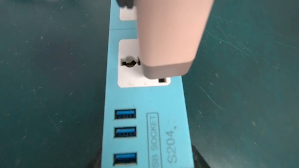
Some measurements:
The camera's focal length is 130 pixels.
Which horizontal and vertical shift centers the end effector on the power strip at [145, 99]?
left: 0.1 in, then up: 1.6 in
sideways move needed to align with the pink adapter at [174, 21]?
right: 0.4 in
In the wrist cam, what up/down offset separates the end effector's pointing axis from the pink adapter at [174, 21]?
up: 3.3 in
